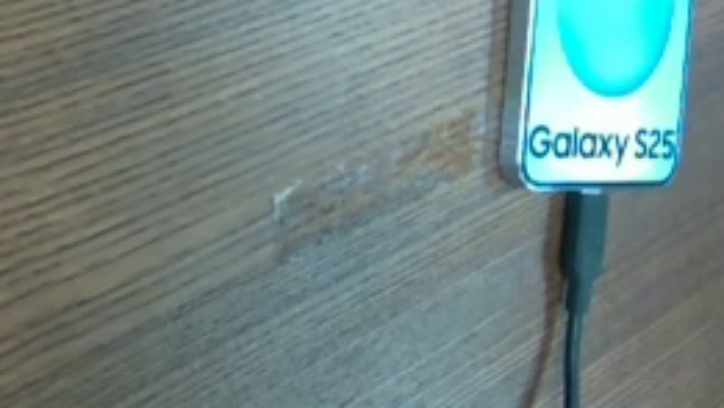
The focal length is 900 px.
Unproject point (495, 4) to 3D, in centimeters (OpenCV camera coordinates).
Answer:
(3.3, -5.1, 24.1)

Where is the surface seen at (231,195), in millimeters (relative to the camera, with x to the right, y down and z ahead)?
(-28, -2, 194)

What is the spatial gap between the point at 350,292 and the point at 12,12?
10.5 centimetres

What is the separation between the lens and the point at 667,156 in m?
0.283

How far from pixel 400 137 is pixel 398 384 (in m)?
0.062

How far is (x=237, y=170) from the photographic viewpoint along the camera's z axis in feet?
0.637

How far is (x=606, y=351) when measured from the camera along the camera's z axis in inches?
11.56

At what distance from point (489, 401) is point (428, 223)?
0.188ft

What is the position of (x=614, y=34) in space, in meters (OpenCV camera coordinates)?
(0.066, -0.046, 0.261)

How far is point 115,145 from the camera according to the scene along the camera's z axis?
173 mm

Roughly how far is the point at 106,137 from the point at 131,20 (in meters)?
0.024

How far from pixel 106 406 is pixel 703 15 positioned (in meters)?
0.223

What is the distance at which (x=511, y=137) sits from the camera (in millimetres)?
246

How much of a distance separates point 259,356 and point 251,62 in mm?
66

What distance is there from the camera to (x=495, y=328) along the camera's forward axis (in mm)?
258

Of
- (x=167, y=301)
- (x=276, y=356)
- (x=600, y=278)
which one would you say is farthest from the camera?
(x=600, y=278)

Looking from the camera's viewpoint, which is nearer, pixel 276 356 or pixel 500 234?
pixel 276 356

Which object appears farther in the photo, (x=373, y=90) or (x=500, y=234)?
(x=500, y=234)

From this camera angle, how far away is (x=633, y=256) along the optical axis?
0.971ft

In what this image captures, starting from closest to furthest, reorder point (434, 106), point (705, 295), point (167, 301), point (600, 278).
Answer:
1. point (167, 301)
2. point (434, 106)
3. point (600, 278)
4. point (705, 295)

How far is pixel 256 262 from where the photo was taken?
201 millimetres

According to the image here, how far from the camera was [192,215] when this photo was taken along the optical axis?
0.188 meters

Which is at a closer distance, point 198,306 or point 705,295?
point 198,306
